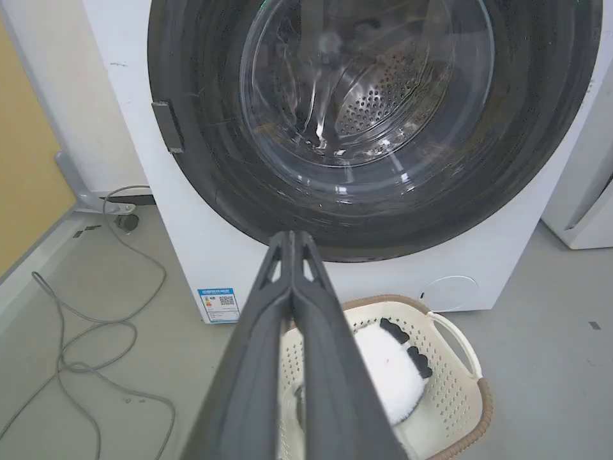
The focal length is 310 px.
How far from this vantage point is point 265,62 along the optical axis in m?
0.376

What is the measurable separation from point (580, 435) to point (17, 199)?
4.321ft

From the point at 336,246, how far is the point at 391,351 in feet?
0.616

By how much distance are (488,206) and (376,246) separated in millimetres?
162

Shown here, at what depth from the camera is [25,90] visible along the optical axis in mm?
787

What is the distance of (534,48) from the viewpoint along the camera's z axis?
32.0 centimetres

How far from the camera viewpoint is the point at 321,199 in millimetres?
464

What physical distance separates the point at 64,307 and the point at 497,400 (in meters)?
0.976

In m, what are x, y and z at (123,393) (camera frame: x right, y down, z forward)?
(-0.354, 0.317, 0.589)

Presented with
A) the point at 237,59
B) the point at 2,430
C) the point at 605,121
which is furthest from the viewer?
the point at 605,121

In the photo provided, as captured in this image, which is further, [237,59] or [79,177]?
[79,177]

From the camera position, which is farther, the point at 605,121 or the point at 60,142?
the point at 60,142

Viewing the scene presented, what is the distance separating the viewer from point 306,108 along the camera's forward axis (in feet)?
1.395

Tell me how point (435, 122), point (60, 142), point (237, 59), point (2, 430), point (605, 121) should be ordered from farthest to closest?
point (60, 142) → point (605, 121) → point (2, 430) → point (435, 122) → point (237, 59)

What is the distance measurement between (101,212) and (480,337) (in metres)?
1.149

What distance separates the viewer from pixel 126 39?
1.073 feet

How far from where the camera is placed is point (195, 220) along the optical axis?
1.585 ft

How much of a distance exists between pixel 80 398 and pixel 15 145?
66.9 centimetres

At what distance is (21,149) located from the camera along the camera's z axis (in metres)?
0.787

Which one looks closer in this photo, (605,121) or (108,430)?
(108,430)

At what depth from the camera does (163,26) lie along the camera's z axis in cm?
30.2

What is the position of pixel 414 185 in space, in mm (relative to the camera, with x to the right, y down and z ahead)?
(152, -63, 448)

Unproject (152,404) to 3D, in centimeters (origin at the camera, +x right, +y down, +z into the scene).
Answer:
(-28.7, 32.6, 57.1)
